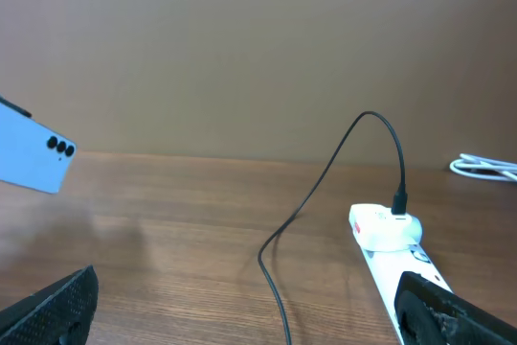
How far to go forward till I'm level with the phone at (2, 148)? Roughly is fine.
20 centimeters

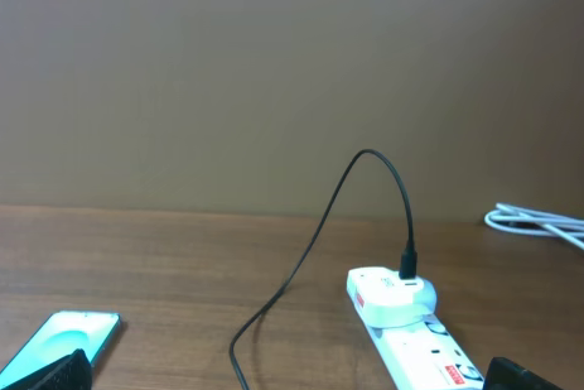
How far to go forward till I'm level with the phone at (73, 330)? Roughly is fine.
23 centimeters

